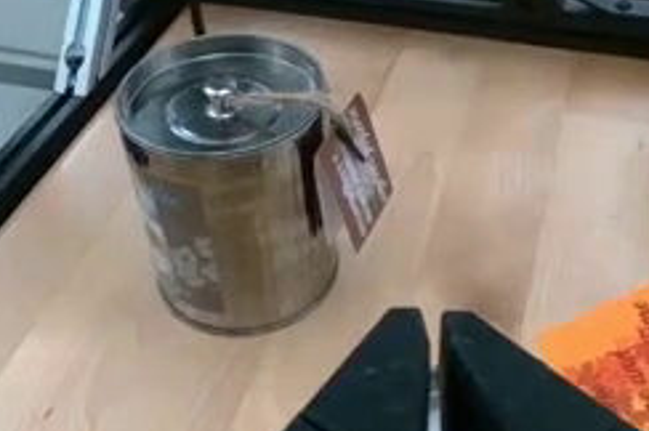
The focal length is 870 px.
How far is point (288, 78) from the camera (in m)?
0.31
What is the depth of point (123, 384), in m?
0.32
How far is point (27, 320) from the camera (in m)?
0.35
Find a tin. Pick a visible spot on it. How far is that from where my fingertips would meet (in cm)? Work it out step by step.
Where the fingertips would meet: at (441, 346), depth ~ 10.9 cm
Tin: at (224, 187), depth ~ 29.0 cm
Forward = object depth - fingertip depth = 29.0 - 10.9 = 18.1 cm
Right of the fingertips ~ -5.5 cm
Down from the fingertips ~ -2.2 cm
Total distance = sqrt(forward**2 + right**2 + down**2) = sqrt(18.1**2 + (-5.5)**2 + (-2.2)**2) = 19.0 cm
